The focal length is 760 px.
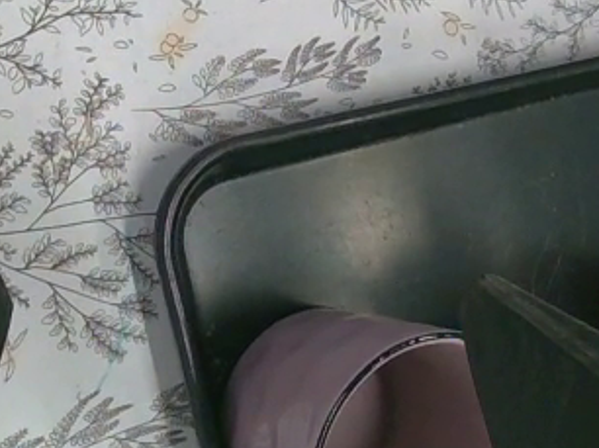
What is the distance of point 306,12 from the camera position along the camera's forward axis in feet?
1.029

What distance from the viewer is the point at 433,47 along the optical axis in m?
0.342

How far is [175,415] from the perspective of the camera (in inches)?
11.57

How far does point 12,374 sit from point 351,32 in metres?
0.192

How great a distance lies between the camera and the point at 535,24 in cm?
36.7

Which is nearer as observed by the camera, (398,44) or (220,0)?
(220,0)

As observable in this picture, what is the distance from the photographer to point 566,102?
376 mm

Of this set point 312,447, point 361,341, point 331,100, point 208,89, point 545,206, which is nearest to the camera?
point 312,447

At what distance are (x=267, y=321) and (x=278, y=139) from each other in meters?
0.075

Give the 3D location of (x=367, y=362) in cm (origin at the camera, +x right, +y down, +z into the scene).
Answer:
(2.0, 4.1, 22.9)

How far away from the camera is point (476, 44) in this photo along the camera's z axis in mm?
352

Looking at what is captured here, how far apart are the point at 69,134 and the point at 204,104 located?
54 mm

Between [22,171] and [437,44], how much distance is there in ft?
0.618

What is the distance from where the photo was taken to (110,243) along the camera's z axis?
0.281 metres

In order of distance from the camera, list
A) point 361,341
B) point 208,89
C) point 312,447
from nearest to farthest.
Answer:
point 312,447, point 361,341, point 208,89

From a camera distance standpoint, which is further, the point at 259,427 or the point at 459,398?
the point at 459,398

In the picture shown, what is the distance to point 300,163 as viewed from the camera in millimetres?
313

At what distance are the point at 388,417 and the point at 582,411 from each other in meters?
0.224

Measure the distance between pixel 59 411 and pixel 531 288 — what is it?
0.222 metres

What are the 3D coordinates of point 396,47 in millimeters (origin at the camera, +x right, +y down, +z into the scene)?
(42, -77, 333)

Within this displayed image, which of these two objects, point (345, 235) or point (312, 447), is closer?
point (312, 447)

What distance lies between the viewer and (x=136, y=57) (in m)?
0.283

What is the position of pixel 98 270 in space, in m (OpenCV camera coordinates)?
(-0.074, 0.017, 0.279)
